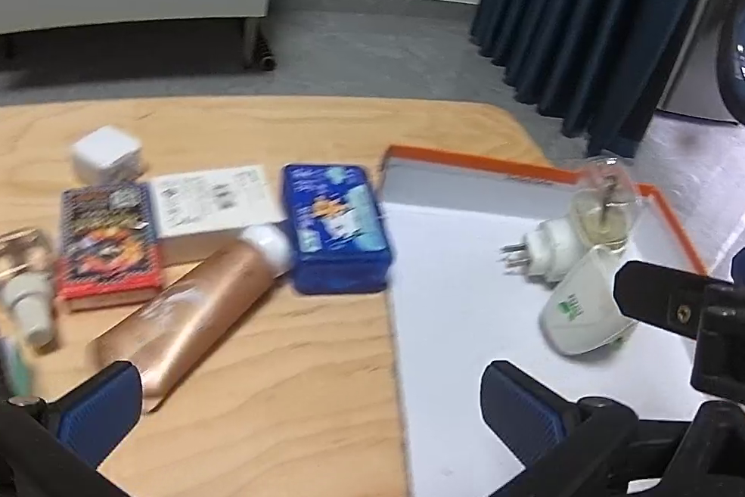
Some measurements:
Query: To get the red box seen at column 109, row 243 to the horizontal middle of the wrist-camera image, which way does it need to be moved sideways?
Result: right
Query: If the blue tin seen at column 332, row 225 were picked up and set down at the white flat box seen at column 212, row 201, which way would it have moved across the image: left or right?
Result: left
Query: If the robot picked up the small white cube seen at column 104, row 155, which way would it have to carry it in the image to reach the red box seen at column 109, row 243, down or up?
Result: down
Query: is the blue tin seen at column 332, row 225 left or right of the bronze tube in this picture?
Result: right
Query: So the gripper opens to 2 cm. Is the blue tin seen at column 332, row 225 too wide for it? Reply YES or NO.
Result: YES
